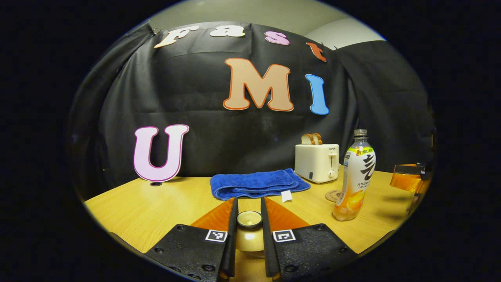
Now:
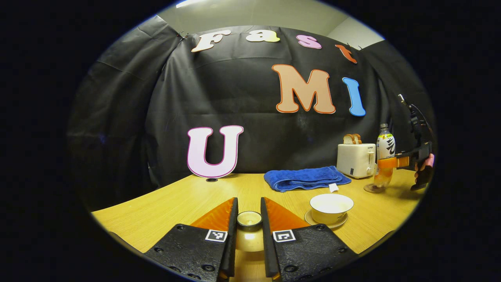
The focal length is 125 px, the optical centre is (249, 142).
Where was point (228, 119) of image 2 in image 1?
[174, 118]
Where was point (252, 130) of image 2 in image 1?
[199, 129]
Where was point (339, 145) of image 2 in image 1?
[296, 146]
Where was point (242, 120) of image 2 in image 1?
[187, 119]
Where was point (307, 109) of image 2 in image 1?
[259, 105]
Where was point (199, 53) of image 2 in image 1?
[160, 49]
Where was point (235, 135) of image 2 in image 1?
[179, 135]
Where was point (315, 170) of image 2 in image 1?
[268, 174]
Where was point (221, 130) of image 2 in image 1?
[166, 129]
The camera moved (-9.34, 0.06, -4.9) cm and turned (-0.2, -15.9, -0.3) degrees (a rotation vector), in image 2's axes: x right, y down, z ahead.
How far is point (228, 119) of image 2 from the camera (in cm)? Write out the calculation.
Match in image 1: (174, 118)
Lens distortion: too large to triangulate
Depth by eye: about 61.8 cm
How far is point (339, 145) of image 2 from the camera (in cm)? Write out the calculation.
Match in image 1: (296, 146)
Lens distortion: too large to triangulate
Depth by eye: about 53.5 cm
